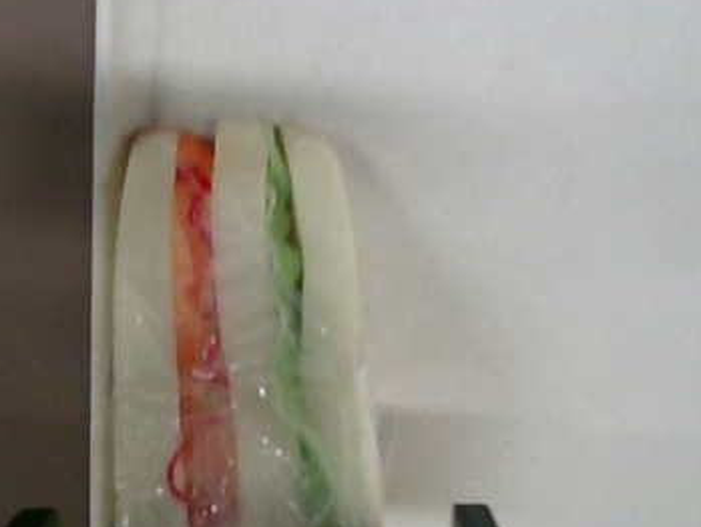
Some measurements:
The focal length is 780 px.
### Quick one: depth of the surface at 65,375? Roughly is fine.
~20 cm

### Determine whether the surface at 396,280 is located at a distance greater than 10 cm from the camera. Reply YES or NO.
YES

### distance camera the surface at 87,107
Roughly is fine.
~19 cm

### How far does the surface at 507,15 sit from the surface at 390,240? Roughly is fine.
~6 cm

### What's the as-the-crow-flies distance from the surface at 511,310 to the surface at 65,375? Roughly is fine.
~12 cm

